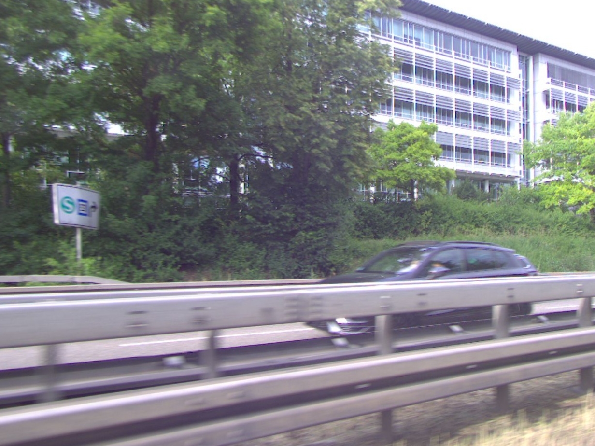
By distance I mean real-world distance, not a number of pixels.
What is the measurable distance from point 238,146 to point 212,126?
1030 millimetres

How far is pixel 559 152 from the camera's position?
1568 inches

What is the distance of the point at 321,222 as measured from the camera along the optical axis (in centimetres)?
1911

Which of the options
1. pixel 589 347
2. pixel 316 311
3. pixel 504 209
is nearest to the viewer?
pixel 316 311

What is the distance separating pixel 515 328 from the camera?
4399 millimetres

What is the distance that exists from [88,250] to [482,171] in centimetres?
4457

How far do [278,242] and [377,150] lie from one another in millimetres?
14448

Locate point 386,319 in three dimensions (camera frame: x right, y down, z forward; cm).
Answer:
(65, 68, 345)

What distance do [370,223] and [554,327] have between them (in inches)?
1034

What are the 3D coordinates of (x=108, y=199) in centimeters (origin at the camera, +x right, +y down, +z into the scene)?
(-585, -70, 1478)

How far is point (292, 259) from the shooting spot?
1812 centimetres

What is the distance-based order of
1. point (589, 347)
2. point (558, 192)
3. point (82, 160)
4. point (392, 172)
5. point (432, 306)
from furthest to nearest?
point (558, 192) > point (392, 172) > point (82, 160) > point (589, 347) > point (432, 306)

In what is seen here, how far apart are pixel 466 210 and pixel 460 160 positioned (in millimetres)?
17818

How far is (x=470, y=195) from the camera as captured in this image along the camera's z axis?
35.3m

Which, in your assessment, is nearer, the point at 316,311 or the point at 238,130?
the point at 316,311

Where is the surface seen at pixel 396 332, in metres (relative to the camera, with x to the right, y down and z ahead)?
(1.71, 1.82, 8.18)

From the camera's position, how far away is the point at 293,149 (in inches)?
740

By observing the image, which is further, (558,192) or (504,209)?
(558,192)

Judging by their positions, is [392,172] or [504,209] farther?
[504,209]

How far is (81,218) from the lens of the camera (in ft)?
40.5

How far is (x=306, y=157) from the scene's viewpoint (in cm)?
1725

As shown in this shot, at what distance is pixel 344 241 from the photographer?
846 inches

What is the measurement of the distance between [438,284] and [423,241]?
2068 cm
